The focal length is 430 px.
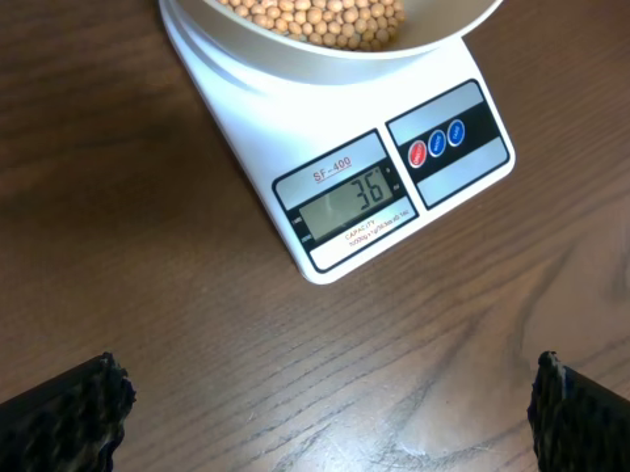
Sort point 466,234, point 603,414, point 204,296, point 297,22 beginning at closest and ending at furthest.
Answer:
point 603,414 → point 297,22 → point 204,296 → point 466,234

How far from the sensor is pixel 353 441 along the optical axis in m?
0.231

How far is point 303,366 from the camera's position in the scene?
0.757 feet

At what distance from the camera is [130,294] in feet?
0.714

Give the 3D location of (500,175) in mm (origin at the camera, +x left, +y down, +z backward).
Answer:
(-113, -37, -254)

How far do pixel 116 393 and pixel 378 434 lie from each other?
17.7 centimetres

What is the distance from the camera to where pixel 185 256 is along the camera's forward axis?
0.225 m

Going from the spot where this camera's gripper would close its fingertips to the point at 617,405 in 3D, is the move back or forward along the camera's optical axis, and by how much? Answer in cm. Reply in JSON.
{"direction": "back", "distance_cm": 2.5}

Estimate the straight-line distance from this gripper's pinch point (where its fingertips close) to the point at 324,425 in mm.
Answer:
151

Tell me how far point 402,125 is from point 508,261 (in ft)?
0.362

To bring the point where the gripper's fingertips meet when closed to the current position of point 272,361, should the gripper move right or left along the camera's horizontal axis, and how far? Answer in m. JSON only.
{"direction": "left", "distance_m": 0.026}

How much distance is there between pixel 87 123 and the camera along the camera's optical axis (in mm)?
223

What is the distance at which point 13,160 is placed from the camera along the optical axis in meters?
0.214

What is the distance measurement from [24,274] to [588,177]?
341 millimetres

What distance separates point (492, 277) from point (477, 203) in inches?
1.85

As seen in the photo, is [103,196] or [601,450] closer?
[601,450]

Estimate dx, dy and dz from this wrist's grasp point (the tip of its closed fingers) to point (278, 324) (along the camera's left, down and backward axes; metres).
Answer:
(0.023, 0.014, -0.136)

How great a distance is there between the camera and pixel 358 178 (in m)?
0.230

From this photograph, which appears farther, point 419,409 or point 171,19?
point 419,409

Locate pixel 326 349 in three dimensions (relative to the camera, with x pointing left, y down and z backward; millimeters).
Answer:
(-6, 62, -234)

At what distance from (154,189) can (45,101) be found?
0.069 m

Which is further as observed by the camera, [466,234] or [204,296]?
[466,234]

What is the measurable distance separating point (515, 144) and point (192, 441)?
260 millimetres

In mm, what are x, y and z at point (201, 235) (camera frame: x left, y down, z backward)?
(60, 0, -228)

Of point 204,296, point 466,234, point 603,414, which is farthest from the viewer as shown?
point 466,234

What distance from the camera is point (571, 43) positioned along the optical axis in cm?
29.4

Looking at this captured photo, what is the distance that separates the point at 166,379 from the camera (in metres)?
0.216
